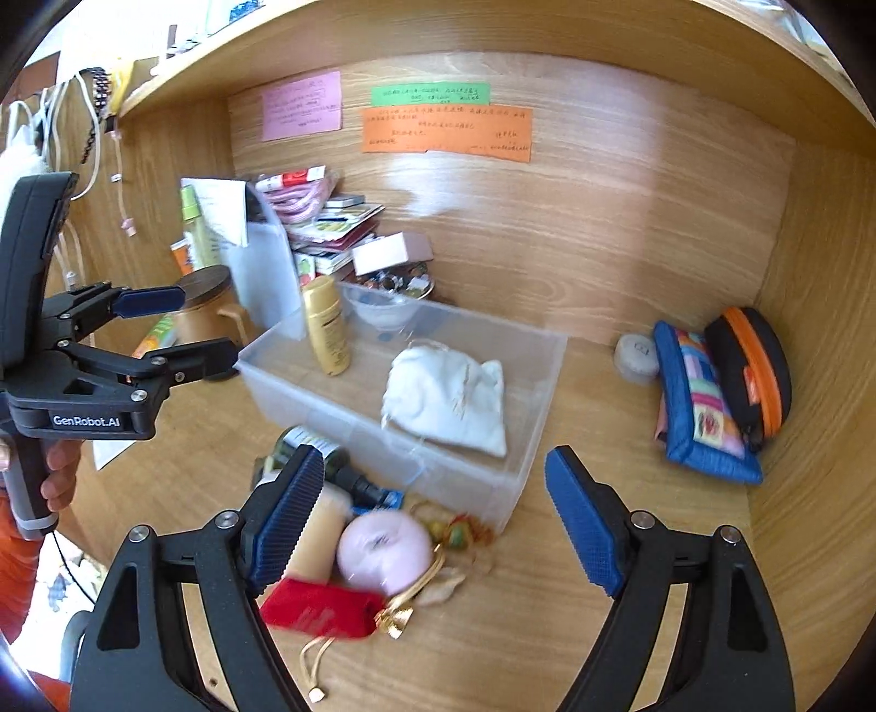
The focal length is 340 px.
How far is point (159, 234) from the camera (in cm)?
34.4
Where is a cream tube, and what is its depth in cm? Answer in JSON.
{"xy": [321, 540], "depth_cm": 18.2}
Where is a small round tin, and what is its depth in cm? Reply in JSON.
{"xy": [635, 356], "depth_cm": 34.0}
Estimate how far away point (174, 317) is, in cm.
28.5
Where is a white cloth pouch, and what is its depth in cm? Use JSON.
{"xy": [449, 400], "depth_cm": 25.9}
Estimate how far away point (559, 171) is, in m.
0.30
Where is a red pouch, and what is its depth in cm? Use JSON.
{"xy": [318, 608], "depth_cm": 14.1}
